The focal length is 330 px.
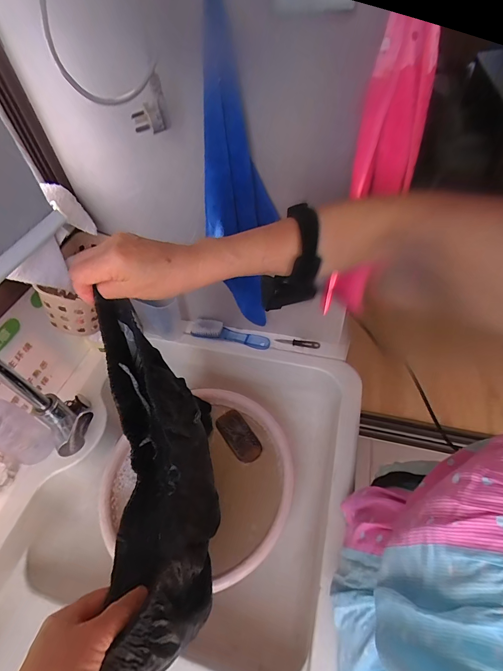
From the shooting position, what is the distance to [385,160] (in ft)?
1.58

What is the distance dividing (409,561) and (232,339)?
0.56 m

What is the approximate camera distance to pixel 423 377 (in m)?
1.58

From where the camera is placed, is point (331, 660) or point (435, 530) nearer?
point (435, 530)

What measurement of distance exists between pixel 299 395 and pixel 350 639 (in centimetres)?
47.5

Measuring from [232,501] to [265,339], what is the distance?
1.121 feet

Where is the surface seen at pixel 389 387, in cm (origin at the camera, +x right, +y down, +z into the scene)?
(64.9, 24.5, 156.8)

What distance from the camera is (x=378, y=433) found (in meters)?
1.42

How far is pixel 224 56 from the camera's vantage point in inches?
15.46

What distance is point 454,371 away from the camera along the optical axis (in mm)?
1545

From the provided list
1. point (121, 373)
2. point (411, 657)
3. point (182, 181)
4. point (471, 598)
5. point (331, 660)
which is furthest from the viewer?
point (182, 181)

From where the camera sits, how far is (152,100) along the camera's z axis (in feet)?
1.40

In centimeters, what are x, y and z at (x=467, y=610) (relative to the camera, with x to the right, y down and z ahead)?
(13.2, 16.9, 20.4)

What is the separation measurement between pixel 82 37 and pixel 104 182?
21.5 centimetres

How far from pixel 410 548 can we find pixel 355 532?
17.1 cm

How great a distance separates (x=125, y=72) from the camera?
1.477 feet

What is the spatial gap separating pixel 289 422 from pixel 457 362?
1.10m

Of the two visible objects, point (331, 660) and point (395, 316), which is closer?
point (331, 660)

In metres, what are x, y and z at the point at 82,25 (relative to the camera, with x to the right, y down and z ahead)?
(-0.213, -0.391, 0.422)

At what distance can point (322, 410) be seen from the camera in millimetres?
777

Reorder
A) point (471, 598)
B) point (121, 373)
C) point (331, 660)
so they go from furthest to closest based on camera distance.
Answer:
1. point (331, 660)
2. point (121, 373)
3. point (471, 598)

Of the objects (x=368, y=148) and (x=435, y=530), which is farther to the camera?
(x=368, y=148)

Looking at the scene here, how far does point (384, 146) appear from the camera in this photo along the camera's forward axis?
1.474 ft
